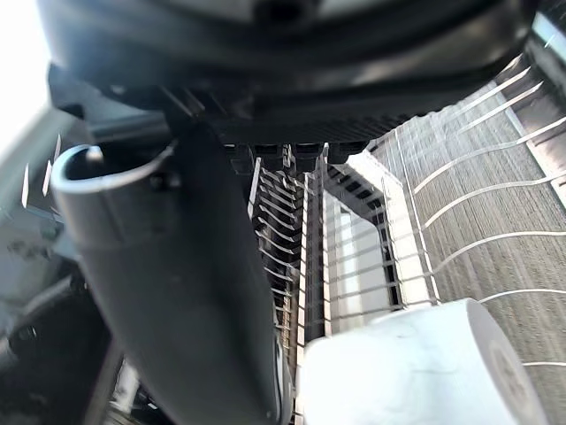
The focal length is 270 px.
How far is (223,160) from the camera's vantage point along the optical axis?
6.2 cm

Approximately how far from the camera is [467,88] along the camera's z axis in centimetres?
5.4

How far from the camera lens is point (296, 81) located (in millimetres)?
50

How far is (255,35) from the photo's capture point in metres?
0.043

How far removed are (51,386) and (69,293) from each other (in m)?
0.064

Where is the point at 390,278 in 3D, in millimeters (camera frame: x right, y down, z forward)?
(214, 125, 541)

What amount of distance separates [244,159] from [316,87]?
0.203 feet

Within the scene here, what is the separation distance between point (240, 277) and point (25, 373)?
21.5 centimetres

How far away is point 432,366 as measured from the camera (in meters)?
0.119

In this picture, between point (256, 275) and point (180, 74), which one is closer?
point (180, 74)

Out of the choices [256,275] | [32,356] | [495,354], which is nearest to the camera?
[256,275]

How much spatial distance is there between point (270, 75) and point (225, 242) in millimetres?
35

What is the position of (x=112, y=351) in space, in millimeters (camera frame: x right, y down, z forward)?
(-136, 107, 213)

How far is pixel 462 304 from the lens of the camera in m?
0.133

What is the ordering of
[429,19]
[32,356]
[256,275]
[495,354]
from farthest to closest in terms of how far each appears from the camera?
[32,356] → [495,354] → [256,275] → [429,19]

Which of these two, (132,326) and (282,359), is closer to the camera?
(132,326)

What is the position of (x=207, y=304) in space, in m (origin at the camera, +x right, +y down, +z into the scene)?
(-0.017, 0.019, 0.058)

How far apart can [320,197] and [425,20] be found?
44.9 cm

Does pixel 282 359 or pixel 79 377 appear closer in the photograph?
pixel 282 359

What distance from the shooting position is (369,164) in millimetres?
723

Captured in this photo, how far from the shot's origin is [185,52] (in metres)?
0.045

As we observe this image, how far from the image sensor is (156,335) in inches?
2.24

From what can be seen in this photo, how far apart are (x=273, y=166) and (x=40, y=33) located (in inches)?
11.79
